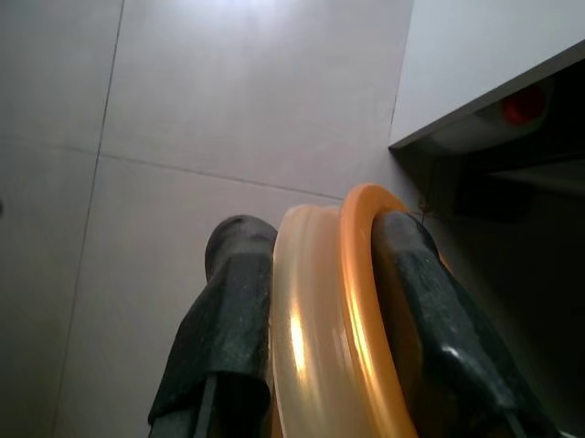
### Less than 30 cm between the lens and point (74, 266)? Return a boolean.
false

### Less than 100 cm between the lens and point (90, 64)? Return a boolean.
true

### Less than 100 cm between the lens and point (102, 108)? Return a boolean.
true

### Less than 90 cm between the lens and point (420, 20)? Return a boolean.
true

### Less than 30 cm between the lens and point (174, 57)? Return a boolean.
false

